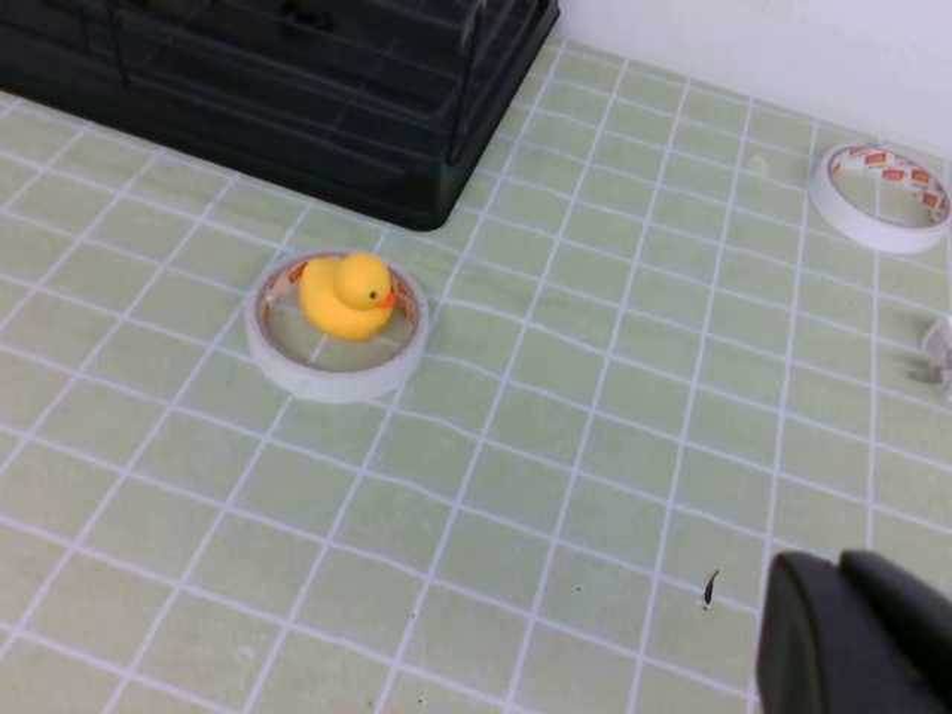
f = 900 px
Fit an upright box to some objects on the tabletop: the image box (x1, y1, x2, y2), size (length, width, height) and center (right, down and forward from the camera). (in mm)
1. white tape roll: [244, 248, 430, 403]; [90, 82, 18]; [-70, -13, 459] mm

